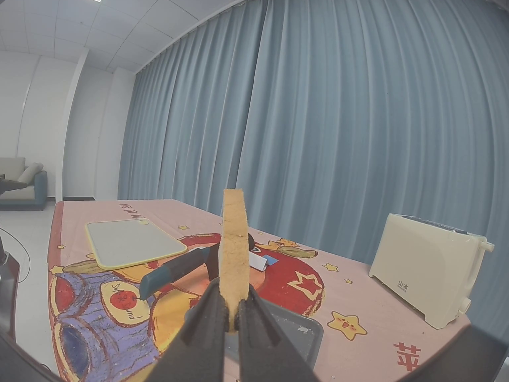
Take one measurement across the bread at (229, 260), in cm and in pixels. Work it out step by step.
Real size ≈ 1.4 cm
Opposite edges: (219, 260), (249, 260)
Apparent size = 249 - 219 = 30 px
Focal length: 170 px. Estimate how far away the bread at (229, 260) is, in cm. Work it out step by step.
Distance from the camera = focal length · real size / apparent size = 170 · 1.4 / 30 = 7.9 cm
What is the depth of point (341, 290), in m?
0.27
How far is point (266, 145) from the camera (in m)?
1.13
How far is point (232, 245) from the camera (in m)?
0.08
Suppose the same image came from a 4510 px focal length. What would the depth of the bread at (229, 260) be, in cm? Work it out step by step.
Distance from the camera = focal length · real size / apparent size = 4510 · 1.4 / 30 = 210.5 cm
